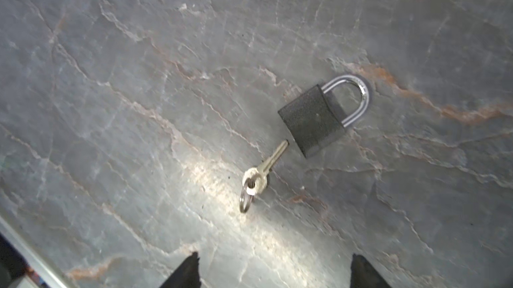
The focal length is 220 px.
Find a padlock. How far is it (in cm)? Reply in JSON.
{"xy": [316, 128], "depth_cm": 12.9}
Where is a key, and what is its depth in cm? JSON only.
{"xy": [256, 174], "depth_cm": 14.7}
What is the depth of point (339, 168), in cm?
14.2
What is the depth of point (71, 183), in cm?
16.0
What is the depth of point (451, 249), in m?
0.138
